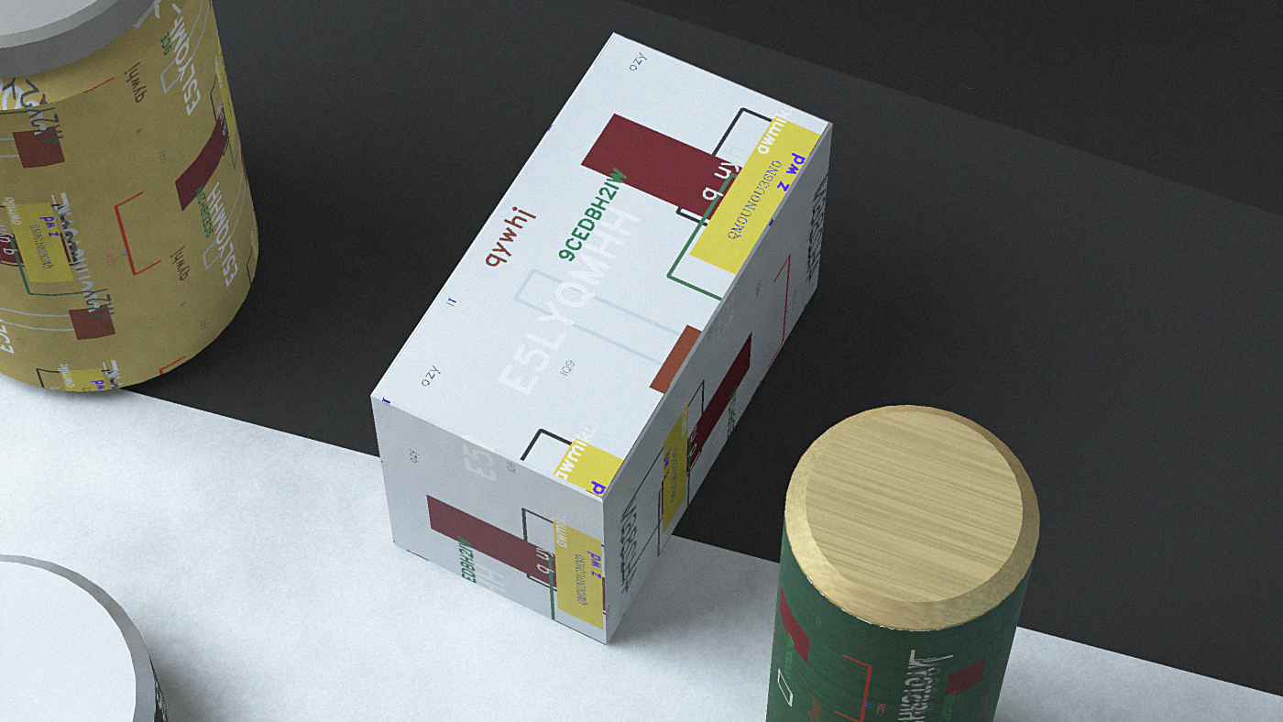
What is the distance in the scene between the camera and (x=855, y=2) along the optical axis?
196.0cm

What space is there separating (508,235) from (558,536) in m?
0.075

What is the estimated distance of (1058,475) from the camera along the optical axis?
749 millimetres

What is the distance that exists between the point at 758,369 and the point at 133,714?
0.188 m

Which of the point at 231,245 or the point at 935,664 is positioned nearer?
the point at 935,664

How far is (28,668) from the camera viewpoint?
681 millimetres

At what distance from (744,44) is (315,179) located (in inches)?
5.11

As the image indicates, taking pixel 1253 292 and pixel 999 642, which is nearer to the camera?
pixel 999 642

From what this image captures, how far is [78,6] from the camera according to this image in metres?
0.640

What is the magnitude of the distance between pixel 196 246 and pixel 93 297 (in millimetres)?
29

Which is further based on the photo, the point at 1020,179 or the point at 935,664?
the point at 1020,179

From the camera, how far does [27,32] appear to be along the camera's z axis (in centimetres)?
63.6

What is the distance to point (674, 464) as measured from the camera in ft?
2.328

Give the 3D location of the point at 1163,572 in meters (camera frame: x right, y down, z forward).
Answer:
(0.134, 0.054, 0.735)

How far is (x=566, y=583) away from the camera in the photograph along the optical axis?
27.69 inches

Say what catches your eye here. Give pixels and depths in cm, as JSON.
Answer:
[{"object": "box", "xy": [603, 335], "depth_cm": 68.1}]

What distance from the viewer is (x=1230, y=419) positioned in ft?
2.489

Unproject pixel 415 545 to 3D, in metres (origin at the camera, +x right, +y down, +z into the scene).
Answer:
(-0.058, 0.047, 0.731)
